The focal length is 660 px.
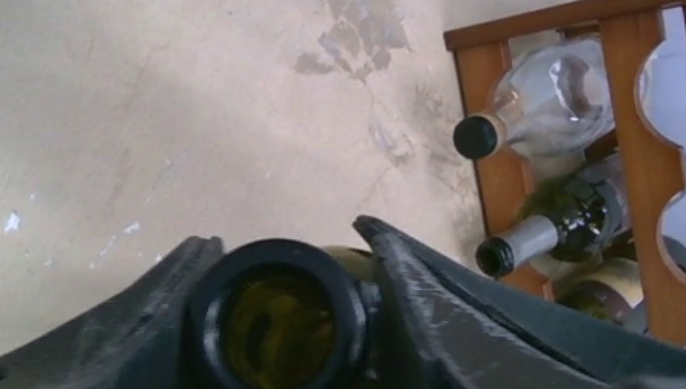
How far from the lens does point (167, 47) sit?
322mm

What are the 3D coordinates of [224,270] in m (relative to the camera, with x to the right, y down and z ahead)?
(-0.019, 0.012, 0.108)

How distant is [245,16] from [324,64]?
0.065 metres

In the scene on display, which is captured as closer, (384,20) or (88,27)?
(88,27)

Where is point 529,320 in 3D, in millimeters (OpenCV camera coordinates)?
(53, 36, 194)

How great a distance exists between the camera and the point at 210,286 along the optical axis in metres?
0.107

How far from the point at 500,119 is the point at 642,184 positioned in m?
0.102

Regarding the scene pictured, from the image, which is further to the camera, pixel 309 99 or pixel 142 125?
pixel 309 99

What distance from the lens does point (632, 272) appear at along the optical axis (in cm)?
57.0

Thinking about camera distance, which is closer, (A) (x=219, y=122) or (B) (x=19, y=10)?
(B) (x=19, y=10)

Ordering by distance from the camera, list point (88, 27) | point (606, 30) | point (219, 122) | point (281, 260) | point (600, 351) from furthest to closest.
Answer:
point (606, 30), point (219, 122), point (88, 27), point (600, 351), point (281, 260)

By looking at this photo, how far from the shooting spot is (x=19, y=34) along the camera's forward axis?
0.883 feet

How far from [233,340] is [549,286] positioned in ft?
1.501

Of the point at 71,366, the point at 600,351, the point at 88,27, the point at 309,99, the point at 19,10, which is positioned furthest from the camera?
the point at 309,99

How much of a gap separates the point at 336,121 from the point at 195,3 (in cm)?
11.8

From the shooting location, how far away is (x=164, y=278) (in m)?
0.113

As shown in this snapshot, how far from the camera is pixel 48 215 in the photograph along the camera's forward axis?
0.278m

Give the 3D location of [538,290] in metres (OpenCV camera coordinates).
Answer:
(0.151, 0.073, 0.521)

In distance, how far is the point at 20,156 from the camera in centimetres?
26.9

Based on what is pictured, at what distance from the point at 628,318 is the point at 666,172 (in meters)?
0.159

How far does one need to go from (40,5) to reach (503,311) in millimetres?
225

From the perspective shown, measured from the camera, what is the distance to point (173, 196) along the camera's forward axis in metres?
0.323

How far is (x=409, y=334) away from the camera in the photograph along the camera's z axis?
0.300 ft
